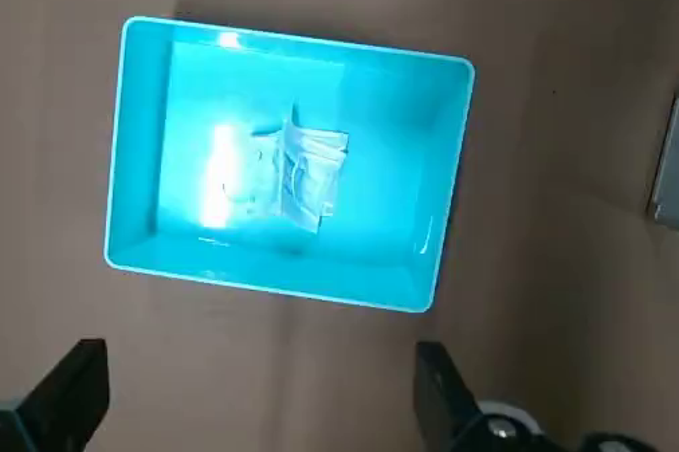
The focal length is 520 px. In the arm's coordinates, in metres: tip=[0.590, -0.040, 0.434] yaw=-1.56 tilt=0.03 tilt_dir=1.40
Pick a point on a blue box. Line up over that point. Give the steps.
Blue box: pixel (287, 252)
Spot straight below the gripper: (304, 179)
Error right in the image ~ -0.020 m
Error up in the image ~ -0.086 m
Image right, in the arm's axes = (cos(yaw), sin(yaw)) = (cos(-1.56), sin(-1.56)) = (0.011, -1.000)
Image up, in the arm's axes = (-sin(yaw), cos(yaw)) = (1.000, 0.011)
Move = error right * image right + error up * image up = -0.020 * (0.011, -1.000) + (-0.086) * (1.000, 0.011) = (-0.086, 0.019) m
New position = tip + move = (0.590, -0.040) + (-0.086, 0.019) = (0.504, -0.021) m
Distance to move = sqrt((-0.086)**2 + 0.019**2) = 0.088 m
Lined up before moving (within 0.02 m)? 0.088 >= 0.02, so no
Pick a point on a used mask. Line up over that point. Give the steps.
Used mask: pixel (306, 173)
Spot straight below the gripper: (304, 179)
Error right in the image ~ 0.002 m
Error up in the image ~ 0.006 m
Image right, in the arm's axes = (cos(yaw), sin(yaw)) = (cos(-1.56), sin(-1.56)) = (0.011, -1.000)
Image up, in the arm's axes = (-sin(yaw), cos(yaw)) = (1.000, 0.011)
Move = error right * image right + error up * image up = 0.002 * (0.011, -1.000) + 0.006 * (1.000, 0.011) = (0.006, -0.002) m
New position = tip + move = (0.590, -0.040) + (0.006, -0.002) = (0.596, -0.042) m
Distance to move = sqrt(0.006**2 + (-0.002)**2) = 0.006 m
Lined up before moving (within 0.02 m)? 0.006 < 0.02, so yes
